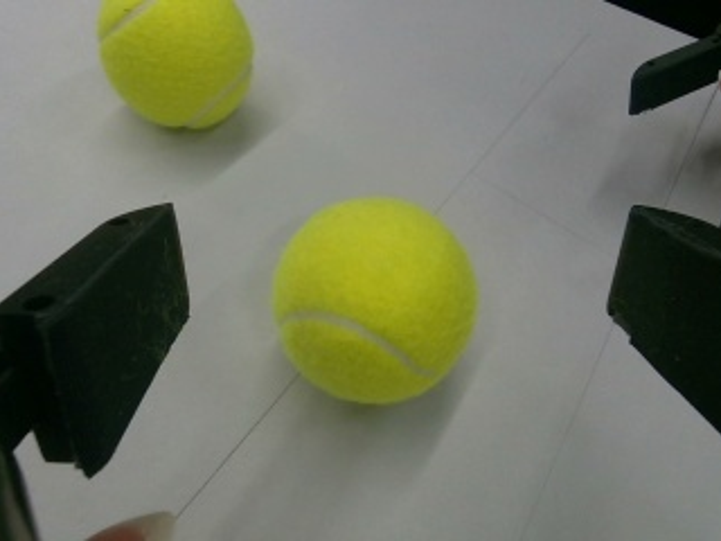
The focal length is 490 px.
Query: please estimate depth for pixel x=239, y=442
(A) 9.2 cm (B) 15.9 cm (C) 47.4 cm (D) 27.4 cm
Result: B
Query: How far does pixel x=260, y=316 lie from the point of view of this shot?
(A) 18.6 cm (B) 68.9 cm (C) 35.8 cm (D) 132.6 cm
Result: A
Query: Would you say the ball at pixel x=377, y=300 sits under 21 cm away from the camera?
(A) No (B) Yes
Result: B
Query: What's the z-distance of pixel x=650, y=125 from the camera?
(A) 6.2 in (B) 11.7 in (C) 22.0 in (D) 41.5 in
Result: B
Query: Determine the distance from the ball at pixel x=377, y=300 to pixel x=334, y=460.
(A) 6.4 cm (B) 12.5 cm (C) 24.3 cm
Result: A
